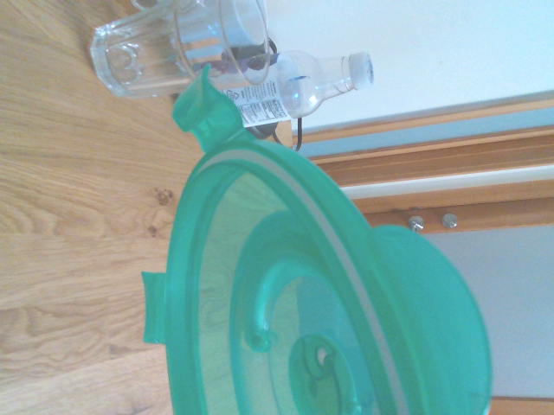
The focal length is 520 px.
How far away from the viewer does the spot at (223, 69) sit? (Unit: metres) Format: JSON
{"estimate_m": 0.432}
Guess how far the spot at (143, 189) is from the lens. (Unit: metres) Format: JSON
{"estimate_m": 0.500}
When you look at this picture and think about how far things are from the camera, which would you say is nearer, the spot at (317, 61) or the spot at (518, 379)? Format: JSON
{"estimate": "spot at (317, 61)"}
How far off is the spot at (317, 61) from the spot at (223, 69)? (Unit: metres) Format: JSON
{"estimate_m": 0.120}
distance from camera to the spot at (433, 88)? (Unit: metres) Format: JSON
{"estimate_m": 0.945}
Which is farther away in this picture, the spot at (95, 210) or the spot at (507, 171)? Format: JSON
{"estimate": "spot at (507, 171)"}
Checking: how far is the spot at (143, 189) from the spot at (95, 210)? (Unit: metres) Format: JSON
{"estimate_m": 0.067}
